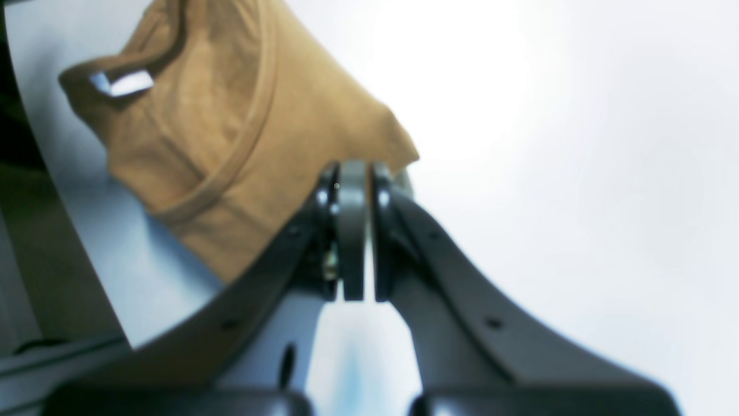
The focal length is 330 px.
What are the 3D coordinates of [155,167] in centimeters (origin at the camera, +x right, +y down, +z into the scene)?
(-11.6, -2.2, 17.8)

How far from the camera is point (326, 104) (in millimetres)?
159

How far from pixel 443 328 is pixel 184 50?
218mm

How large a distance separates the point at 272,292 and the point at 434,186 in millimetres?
159

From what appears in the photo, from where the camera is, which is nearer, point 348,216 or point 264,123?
point 348,216

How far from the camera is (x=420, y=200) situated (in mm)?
211

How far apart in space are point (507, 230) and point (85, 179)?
0.314 metres

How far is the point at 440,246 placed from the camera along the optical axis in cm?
8.0

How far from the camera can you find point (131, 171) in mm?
179

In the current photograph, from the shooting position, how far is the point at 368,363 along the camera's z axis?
207 millimetres

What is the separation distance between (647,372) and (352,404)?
0.169 m

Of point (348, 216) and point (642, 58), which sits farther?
point (642, 58)

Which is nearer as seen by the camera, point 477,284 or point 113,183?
point 477,284

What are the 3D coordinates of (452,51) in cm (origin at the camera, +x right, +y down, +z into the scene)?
(5.3, -9.9, 21.1)

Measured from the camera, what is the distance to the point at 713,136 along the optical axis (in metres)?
0.180

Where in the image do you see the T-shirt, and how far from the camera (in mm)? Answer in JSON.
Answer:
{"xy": [237, 133], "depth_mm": 177}

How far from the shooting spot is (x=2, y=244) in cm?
125.7

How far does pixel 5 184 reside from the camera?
1.317 meters
